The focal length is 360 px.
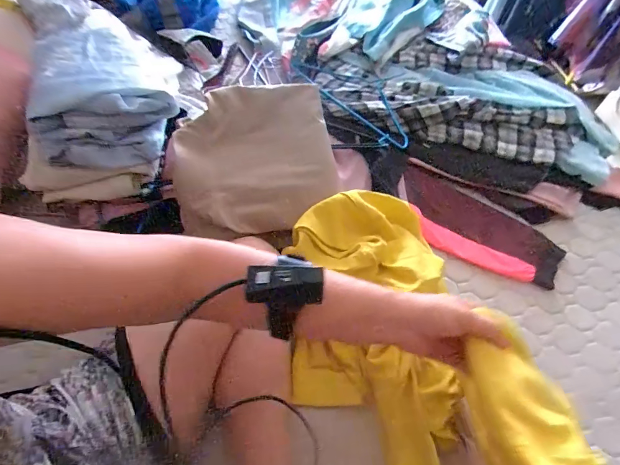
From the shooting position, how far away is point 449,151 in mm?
821

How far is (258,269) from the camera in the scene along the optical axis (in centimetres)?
32.6

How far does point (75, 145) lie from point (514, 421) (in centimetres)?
65.5

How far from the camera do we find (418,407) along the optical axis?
49.5 centimetres

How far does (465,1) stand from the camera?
119.9 centimetres

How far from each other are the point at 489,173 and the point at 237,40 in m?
0.769

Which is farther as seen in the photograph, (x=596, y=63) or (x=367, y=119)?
(x=596, y=63)

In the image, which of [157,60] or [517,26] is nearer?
[157,60]

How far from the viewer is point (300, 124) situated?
2.055 ft

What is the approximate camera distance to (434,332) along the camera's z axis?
364 millimetres

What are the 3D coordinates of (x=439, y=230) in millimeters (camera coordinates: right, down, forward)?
(249, -3, 701)

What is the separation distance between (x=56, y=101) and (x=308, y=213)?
39.7 centimetres

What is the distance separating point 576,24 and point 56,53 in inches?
80.84

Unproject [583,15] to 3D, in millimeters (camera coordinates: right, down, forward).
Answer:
(1216, -962, 1619)

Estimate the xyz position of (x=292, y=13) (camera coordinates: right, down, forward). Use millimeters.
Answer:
(-54, -678, 1127)

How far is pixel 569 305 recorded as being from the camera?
24.79 inches

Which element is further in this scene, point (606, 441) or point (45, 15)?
point (45, 15)

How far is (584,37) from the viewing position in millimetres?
1686

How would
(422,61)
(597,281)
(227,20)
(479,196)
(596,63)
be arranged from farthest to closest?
(596,63) > (227,20) > (422,61) > (479,196) > (597,281)

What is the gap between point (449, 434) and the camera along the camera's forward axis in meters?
0.481

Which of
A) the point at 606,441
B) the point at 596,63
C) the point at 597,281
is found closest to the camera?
the point at 606,441

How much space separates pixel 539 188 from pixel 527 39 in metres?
1.913

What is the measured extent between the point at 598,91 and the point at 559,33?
35.8cm
